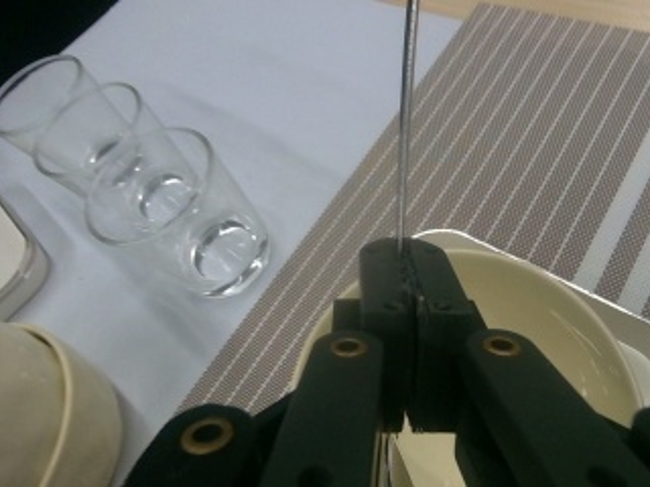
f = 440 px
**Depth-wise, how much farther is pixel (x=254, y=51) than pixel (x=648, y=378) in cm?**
Pixel (x=254, y=51) sits 21.2 centimeters further back.

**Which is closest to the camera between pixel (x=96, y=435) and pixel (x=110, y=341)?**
It looks like pixel (x=96, y=435) is nearer.

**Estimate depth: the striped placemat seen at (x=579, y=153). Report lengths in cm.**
The camera is 25.4 centimeters from the striped placemat seen at (x=579, y=153).

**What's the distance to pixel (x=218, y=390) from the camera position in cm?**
Depth: 25.7 centimeters.

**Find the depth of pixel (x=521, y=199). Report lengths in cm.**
About 25.2 centimeters from the camera.

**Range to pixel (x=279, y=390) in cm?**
Roughly 24.5 centimeters.

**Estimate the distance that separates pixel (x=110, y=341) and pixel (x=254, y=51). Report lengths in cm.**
roughly 26.9 centimeters

